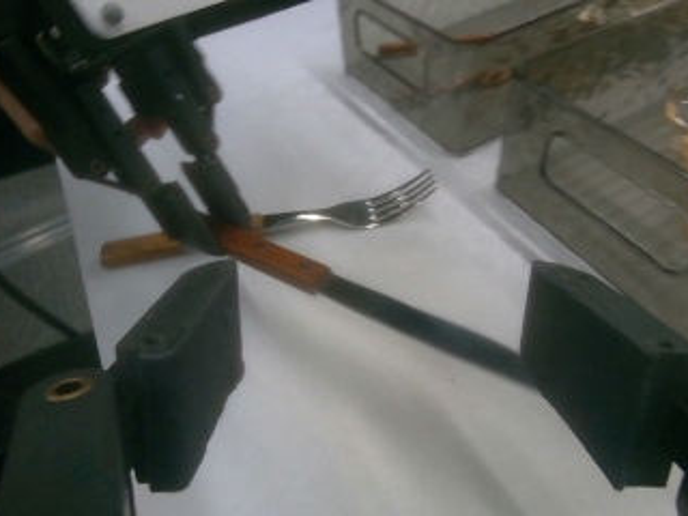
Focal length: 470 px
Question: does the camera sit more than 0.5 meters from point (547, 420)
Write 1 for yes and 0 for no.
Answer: 0

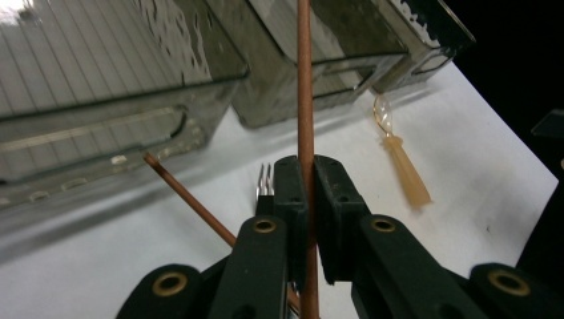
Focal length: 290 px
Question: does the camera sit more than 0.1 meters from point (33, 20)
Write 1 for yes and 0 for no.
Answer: 1

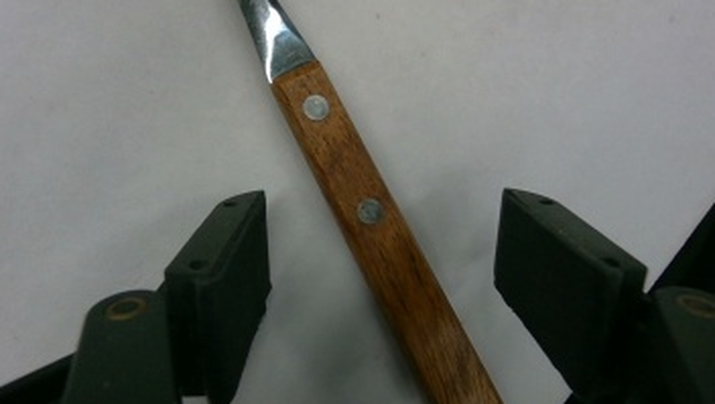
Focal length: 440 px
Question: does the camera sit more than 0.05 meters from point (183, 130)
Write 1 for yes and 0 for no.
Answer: 1

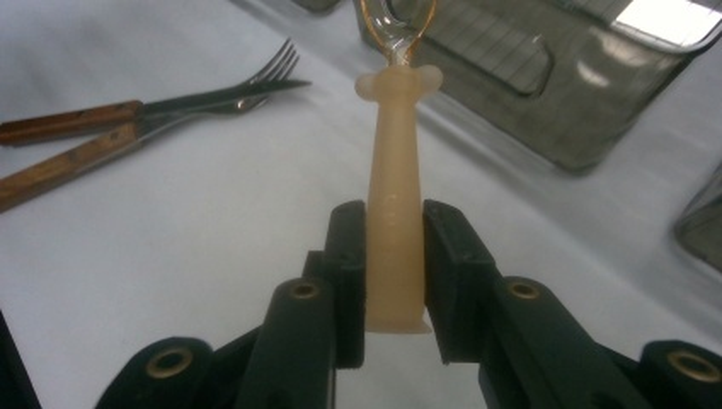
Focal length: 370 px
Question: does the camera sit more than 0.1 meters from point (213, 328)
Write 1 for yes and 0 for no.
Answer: 1

